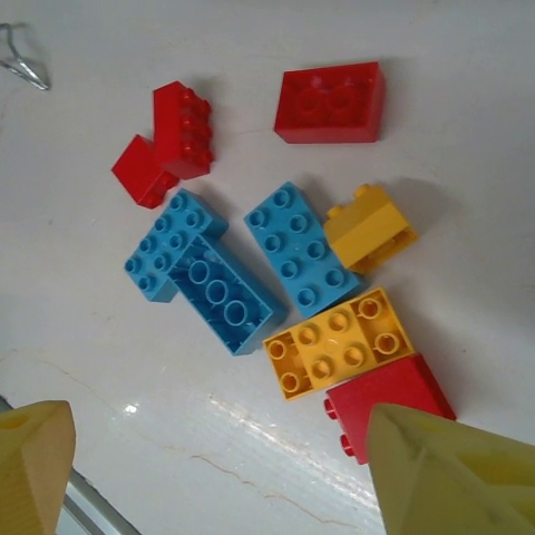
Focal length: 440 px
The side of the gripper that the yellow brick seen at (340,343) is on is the right.
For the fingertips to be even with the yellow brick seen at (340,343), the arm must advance 3.6 in.
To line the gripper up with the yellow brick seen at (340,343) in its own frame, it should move 2.1 in right and 1.8 in down.
